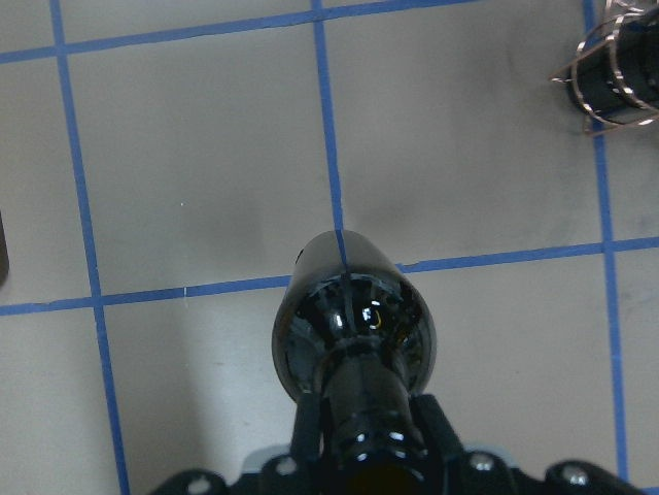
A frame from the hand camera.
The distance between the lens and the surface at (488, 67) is 43 centimeters.
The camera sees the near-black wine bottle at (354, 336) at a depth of 18 centimeters.
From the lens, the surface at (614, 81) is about 35 centimeters away.
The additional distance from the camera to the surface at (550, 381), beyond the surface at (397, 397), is 31 centimeters.
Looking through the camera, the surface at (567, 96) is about 43 centimeters away.
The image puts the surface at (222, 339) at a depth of 46 centimeters.
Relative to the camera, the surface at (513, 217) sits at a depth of 44 centimeters.
